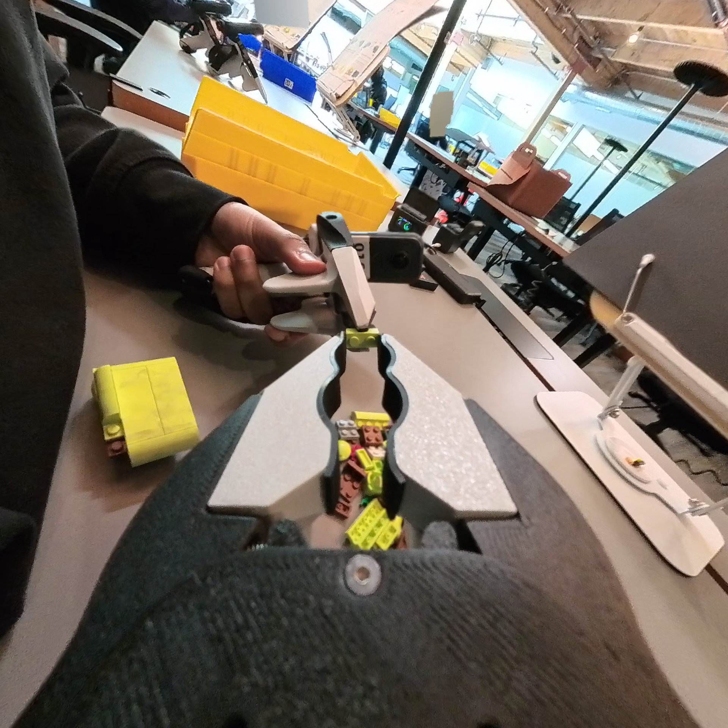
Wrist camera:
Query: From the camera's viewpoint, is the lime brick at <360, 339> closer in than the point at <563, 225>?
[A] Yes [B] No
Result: [A] Yes
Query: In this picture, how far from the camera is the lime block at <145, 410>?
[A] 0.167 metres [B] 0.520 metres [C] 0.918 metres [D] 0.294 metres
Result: [A] 0.167 metres
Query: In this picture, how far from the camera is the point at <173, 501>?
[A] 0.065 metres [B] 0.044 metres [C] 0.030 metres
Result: [A] 0.065 metres
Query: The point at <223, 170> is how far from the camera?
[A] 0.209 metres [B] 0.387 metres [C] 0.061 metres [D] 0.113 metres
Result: [B] 0.387 metres
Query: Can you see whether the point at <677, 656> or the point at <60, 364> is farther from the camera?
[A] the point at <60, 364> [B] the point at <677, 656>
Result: [B] the point at <677, 656>
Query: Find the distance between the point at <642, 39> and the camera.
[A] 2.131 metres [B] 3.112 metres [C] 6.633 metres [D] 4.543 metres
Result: [D] 4.543 metres
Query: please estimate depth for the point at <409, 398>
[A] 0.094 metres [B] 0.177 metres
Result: [A] 0.094 metres
